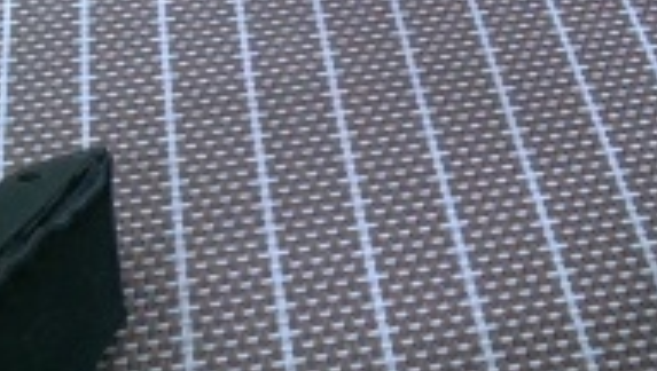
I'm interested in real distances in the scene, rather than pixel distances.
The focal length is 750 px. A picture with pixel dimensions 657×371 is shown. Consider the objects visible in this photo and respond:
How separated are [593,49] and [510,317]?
0.05 m

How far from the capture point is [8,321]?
67 millimetres

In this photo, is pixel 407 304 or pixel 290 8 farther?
pixel 290 8

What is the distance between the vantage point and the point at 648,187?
106 mm

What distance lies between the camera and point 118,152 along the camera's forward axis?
11.2 cm

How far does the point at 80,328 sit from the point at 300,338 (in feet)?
0.10

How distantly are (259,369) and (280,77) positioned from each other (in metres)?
0.04

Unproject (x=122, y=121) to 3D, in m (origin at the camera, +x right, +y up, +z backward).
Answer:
(-0.031, 0.010, -0.114)

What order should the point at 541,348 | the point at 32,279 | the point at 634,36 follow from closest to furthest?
1. the point at 32,279
2. the point at 541,348
3. the point at 634,36

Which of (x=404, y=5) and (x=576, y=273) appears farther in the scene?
(x=404, y=5)

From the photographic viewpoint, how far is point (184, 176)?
109 mm

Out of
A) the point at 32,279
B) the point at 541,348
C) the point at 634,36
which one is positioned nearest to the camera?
the point at 32,279

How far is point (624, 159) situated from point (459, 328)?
36 millimetres

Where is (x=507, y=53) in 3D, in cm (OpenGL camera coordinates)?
(2.9, 2.1, -11.7)

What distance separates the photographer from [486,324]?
0.321 feet

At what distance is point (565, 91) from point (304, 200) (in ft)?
0.14

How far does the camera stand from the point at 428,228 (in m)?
0.10

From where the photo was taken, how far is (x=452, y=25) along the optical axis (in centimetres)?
11.9

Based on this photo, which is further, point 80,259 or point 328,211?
point 328,211

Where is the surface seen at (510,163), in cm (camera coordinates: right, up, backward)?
(2.7, 0.3, -10.8)

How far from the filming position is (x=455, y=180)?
10.7 cm

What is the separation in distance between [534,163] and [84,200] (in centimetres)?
6.3

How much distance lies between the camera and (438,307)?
0.10 m
